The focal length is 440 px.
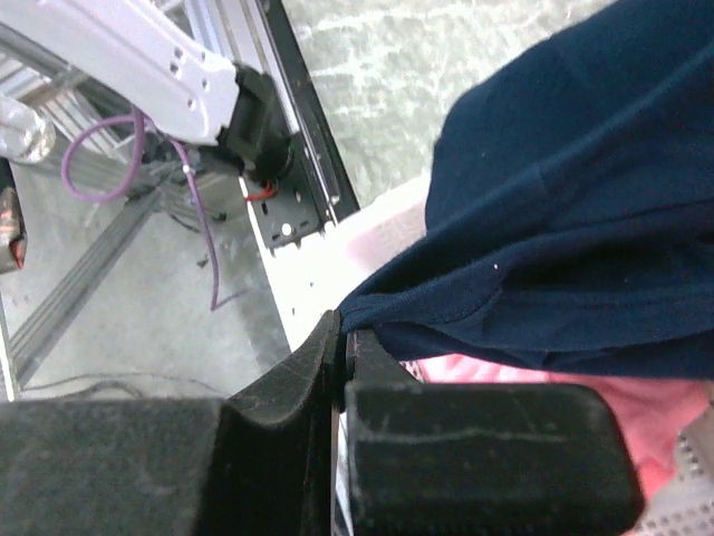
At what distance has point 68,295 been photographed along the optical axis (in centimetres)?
75.2

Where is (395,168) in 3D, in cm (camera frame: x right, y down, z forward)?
(3.2, -10.2, 46.4)

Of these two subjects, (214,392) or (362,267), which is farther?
(214,392)

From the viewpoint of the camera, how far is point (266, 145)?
431 millimetres

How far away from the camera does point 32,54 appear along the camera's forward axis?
0.584 meters

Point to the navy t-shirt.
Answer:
(580, 223)

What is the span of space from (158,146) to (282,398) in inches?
46.77

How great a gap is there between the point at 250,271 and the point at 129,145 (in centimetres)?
49.6

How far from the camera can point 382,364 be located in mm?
95

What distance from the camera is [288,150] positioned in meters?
0.476

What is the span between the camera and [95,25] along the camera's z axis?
240 millimetres

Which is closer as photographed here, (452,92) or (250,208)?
(452,92)

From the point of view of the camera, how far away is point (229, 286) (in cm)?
138.9

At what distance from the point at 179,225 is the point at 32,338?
81.7 centimetres

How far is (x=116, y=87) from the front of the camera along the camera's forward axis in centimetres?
28.8

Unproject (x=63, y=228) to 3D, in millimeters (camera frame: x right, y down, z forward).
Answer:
(-837, -101, 1201)

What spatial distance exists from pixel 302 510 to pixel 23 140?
693 millimetres

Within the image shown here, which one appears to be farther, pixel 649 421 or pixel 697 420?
pixel 697 420
